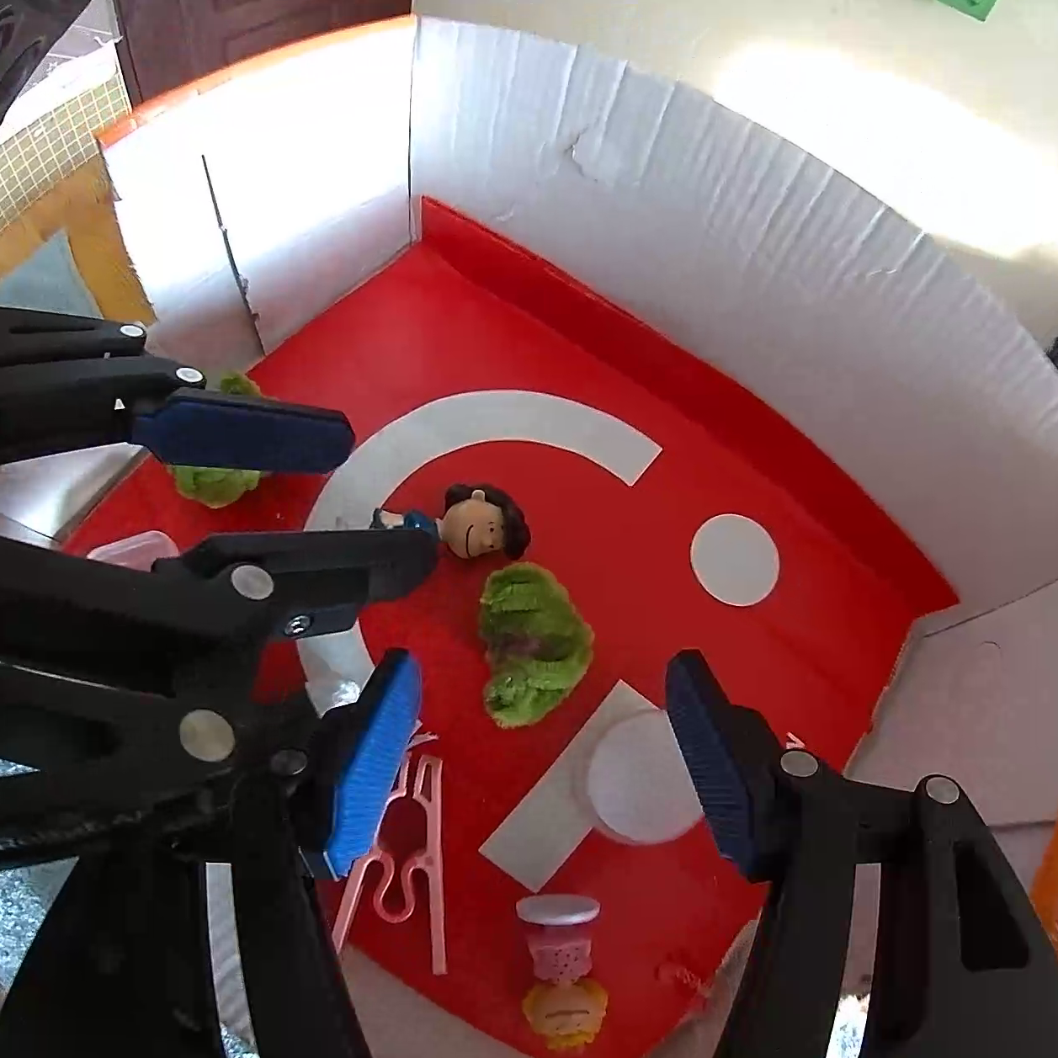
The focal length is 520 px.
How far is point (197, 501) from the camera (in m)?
0.15
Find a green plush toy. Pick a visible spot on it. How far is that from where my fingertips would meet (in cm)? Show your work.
Where the fingertips would meet: at (543, 674), depth ≈ 12.9 cm
Green plush toy: at (536, 638), depth ≈ 14.0 cm
Ahead = object depth - fingertip depth = 14.0 - 12.9 = 1.1 cm
Right of the fingertips ≈ -0.2 cm
Down from the fingertips ≈ -0.7 cm
Straight-line distance = sqrt(ahead^2 + right^2 + down^2) = sqrt(1.1^2 + (-0.2)^2 + (-0.7)^2) = 1.3 cm
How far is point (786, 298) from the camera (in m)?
0.13
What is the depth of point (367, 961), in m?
0.11
